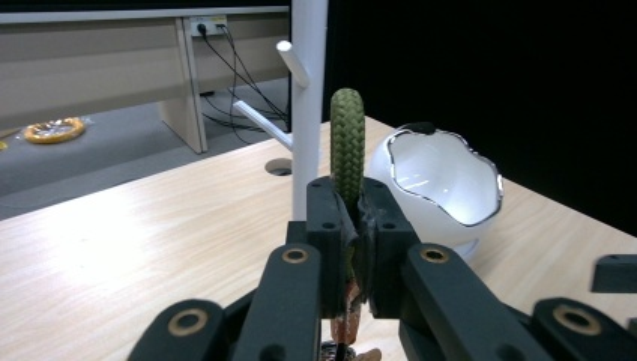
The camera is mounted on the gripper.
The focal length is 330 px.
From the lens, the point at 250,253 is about 33 centimetres away.
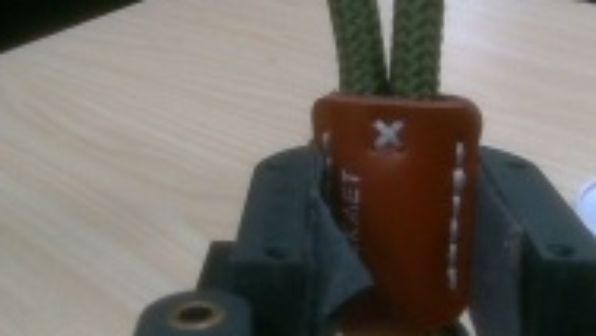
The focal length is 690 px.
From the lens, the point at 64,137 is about 40 centimetres away.
